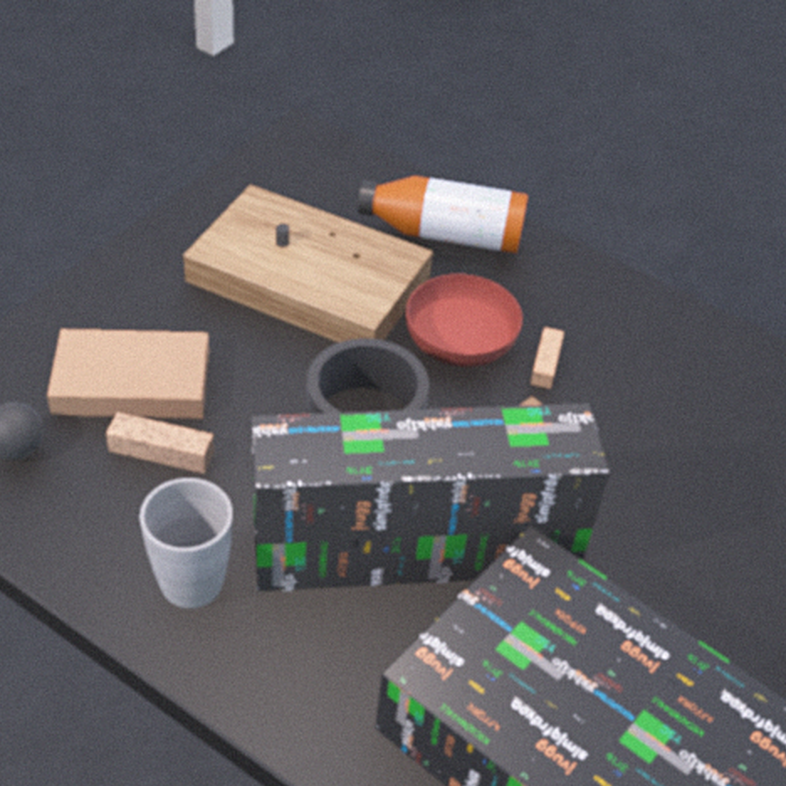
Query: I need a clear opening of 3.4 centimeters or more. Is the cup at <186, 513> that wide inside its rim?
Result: yes
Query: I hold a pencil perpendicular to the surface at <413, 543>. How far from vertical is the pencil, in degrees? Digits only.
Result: 90
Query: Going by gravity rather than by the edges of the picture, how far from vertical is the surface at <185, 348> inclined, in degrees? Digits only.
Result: 90
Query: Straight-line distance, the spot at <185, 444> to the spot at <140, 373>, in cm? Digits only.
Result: 8.1
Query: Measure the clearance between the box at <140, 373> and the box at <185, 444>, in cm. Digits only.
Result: 1.5
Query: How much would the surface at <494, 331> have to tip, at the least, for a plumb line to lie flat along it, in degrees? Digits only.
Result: 90
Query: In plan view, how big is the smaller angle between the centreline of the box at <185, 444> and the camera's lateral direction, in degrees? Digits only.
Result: 13
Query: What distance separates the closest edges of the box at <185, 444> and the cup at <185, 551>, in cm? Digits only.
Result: 7.2
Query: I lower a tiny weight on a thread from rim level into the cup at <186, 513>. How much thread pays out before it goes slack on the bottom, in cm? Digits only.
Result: 7.1
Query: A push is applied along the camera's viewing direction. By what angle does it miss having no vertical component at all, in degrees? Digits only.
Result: 47
